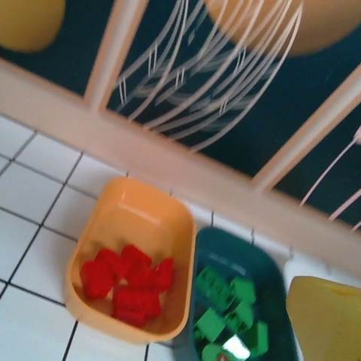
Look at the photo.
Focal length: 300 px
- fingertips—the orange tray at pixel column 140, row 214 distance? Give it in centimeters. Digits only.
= 43.4
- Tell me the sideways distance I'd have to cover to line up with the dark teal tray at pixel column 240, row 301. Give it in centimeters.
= 15.9 right
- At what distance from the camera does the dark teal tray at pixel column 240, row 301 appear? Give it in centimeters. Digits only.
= 46.4
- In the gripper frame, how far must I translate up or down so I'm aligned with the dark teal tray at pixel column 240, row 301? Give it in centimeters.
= 30.3 down
